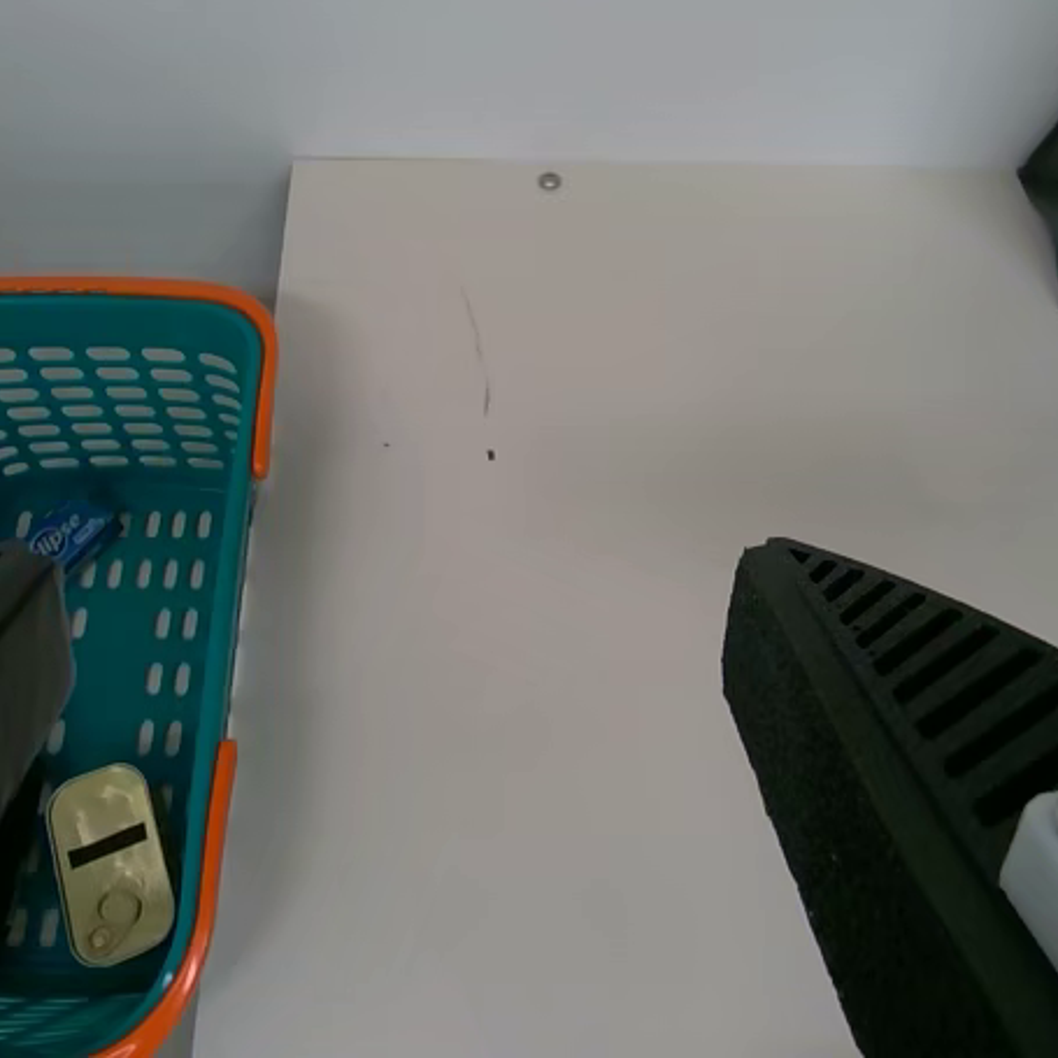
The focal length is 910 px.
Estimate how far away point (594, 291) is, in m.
0.550
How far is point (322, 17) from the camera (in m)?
0.505
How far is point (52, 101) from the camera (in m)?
0.550
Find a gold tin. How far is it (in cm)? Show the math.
Location: (115, 866)
Endpoints: (87, 772), (130, 960)
Size in the image = sqrt((130 - 87)^2 + (960 - 772)^2) = 193 px
Real size ≈ 10.1 cm
Distance = focal length * real size / size in the image = 910 * 10.1 / 193 = 47.6 cm
